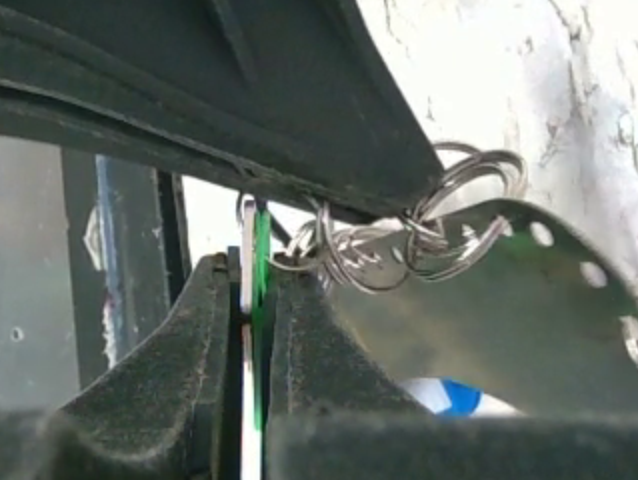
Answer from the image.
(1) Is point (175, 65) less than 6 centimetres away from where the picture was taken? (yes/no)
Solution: No.
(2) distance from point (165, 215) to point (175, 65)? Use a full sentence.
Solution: Going straight from point (165, 215) to point (175, 65) covers 26.4 centimetres.
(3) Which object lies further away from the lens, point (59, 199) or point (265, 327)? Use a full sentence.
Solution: Of point (59, 199) and point (265, 327), the camera is farther from point (59, 199).
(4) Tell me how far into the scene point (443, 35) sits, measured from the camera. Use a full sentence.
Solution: The photo places point (443, 35) at a depth of 21.2 centimetres.
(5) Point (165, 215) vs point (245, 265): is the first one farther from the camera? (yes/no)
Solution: Yes.
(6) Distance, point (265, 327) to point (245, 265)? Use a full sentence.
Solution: The straight-line distance between point (265, 327) and point (245, 265) is 1.3 centimetres.
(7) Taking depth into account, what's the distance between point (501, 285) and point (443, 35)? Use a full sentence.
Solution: distance from point (501, 285) to point (443, 35) is roughly 8.2 centimetres
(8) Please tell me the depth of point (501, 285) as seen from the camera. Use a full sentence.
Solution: The distance from the camera to point (501, 285) is 16.2 centimetres.
